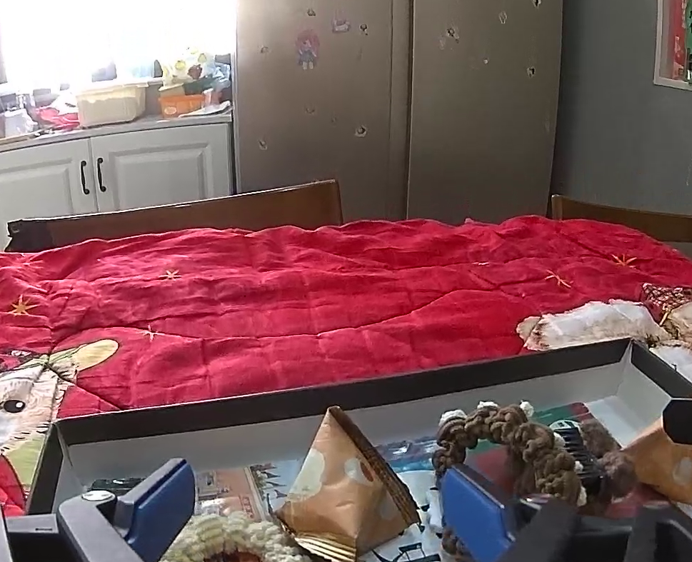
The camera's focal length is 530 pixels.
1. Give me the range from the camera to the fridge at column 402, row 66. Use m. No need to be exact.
1.3 metres
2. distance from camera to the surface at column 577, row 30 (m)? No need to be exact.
1.4 metres
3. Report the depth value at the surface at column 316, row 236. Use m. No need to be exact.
0.5 metres
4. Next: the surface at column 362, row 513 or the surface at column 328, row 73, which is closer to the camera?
the surface at column 362, row 513
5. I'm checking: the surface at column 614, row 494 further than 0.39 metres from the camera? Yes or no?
no
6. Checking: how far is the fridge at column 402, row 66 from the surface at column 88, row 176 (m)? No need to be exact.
1.0 metres
